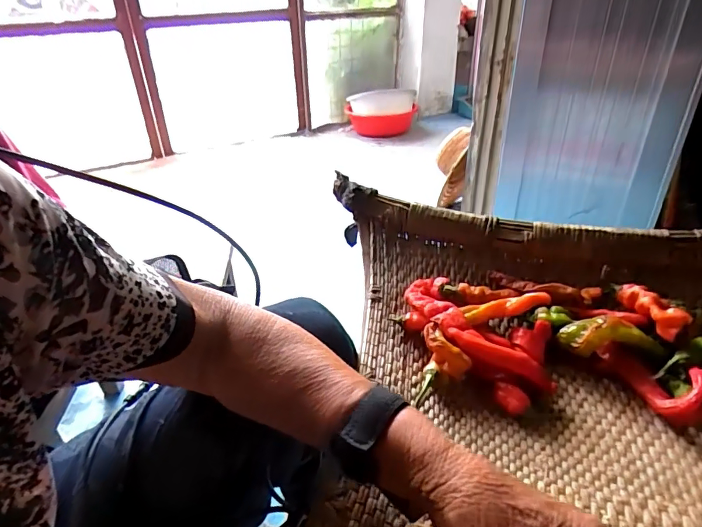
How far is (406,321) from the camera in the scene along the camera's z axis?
498mm

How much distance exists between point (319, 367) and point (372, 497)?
0.410 feet

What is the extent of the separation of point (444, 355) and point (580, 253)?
0.223 m

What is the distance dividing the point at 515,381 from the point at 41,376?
385mm

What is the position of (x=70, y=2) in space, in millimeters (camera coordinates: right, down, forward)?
(-1276, -1189, 2078)

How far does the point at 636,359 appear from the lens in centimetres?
46.5

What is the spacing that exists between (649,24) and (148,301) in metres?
1.069

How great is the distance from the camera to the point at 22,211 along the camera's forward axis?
21.7cm

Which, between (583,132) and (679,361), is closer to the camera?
(679,361)

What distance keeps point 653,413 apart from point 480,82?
3.021ft

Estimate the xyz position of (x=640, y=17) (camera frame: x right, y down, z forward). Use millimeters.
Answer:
(568, -482, 895)

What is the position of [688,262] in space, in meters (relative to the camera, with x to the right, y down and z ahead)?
(0.370, -0.002, 0.499)

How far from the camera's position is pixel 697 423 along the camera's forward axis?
40.9 centimetres

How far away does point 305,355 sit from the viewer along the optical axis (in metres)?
0.313

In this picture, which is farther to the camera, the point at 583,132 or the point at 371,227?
the point at 583,132

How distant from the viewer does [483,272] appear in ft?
1.827

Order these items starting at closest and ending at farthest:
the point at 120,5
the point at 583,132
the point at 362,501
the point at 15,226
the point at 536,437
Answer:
the point at 15,226, the point at 362,501, the point at 536,437, the point at 583,132, the point at 120,5

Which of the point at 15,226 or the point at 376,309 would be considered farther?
the point at 376,309

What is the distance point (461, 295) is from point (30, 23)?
8.661 ft

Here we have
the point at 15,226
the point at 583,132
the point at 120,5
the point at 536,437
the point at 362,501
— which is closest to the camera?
the point at 15,226

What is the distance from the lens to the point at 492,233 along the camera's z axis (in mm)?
556

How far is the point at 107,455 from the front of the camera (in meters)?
0.358

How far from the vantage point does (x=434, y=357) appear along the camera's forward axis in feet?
1.469
